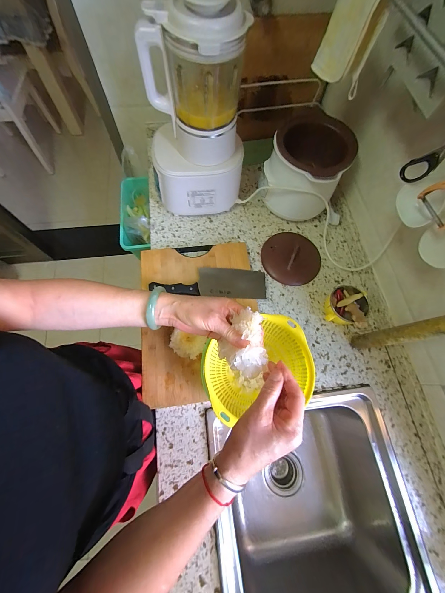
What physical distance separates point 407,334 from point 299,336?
0.188 meters

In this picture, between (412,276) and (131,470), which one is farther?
(412,276)

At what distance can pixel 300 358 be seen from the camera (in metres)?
0.505

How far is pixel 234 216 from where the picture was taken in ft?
2.363

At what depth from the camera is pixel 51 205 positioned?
182.9 cm

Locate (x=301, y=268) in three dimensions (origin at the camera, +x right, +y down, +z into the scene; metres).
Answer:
(0.221, -0.078, 0.661)

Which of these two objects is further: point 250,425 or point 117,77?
point 117,77

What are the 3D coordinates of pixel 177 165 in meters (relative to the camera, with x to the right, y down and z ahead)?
(-0.110, -0.321, 0.563)

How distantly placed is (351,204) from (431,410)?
0.548 meters

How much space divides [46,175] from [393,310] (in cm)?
238.4

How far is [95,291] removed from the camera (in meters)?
0.334

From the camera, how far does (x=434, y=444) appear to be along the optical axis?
50.8 cm

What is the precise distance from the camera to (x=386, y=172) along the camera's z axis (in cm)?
56.0

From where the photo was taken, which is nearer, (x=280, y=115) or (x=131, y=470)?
(x=131, y=470)

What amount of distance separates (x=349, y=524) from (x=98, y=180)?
2292 mm

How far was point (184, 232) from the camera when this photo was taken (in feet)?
2.265

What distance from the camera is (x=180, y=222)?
69.9 centimetres

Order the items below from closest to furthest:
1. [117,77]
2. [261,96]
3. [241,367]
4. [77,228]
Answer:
[241,367] → [117,77] → [261,96] → [77,228]

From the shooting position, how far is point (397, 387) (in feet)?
1.892

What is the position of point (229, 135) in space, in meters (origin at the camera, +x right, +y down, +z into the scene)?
(0.014, -0.367, 0.525)

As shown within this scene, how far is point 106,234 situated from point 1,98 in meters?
0.852

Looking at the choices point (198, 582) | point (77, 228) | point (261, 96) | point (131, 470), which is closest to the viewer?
point (131, 470)

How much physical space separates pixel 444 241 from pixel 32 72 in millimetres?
2406
